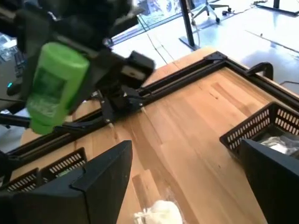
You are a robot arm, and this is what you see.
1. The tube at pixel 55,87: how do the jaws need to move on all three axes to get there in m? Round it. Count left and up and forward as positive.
(0.12, 0.01, 0.08)
